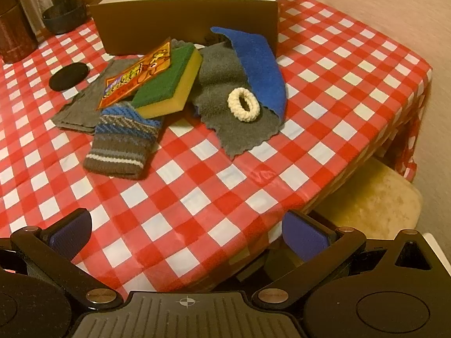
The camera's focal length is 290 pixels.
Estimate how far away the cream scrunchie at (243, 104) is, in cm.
40.0
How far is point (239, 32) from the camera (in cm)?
41.0
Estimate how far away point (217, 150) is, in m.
0.38
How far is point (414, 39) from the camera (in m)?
0.43
